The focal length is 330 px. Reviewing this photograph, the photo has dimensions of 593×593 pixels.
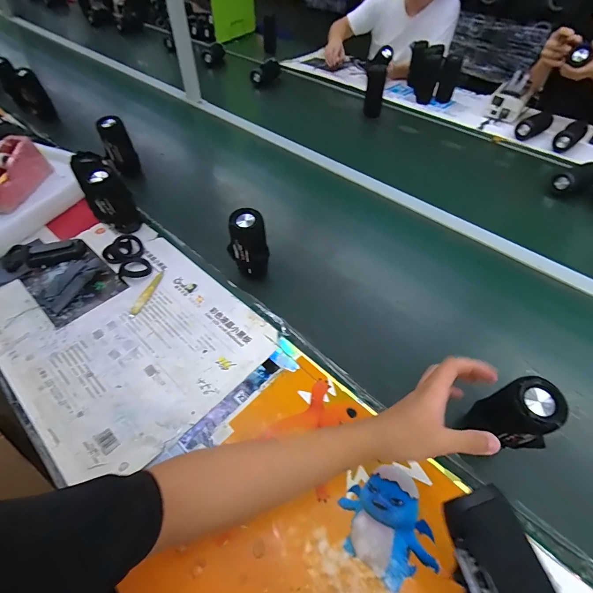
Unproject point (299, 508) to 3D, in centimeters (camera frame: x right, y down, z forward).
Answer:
(0.4, 27.8, 42.9)

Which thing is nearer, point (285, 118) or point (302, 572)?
point (302, 572)

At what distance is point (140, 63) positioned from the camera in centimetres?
190.2

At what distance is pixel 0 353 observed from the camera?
56.7 centimetres

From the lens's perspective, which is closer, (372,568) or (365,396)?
(372,568)

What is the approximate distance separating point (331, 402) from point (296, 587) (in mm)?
226

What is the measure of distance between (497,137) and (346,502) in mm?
1264

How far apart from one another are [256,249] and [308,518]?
0.452 meters

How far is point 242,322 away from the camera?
2.004 ft

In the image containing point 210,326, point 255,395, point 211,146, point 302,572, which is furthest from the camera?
point 211,146

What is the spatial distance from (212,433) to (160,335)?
0.214 m

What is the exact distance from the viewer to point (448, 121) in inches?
48.18

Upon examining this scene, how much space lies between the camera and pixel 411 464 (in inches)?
18.31

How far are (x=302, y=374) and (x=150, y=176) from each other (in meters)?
0.796

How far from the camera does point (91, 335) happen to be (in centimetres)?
59.4

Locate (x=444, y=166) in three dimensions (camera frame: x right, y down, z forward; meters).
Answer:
(0.573, -0.501, 1.260)

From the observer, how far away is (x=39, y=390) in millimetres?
531

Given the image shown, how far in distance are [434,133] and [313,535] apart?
1323 mm

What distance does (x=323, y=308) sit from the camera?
2.296 ft

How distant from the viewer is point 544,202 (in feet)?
3.190

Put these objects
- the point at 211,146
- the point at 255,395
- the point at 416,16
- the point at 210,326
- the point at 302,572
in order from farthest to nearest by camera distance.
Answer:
the point at 416,16 → the point at 211,146 → the point at 210,326 → the point at 255,395 → the point at 302,572

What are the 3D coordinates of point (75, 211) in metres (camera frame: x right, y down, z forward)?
(-0.538, -0.206, 0.794)

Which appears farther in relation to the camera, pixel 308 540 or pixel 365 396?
pixel 365 396
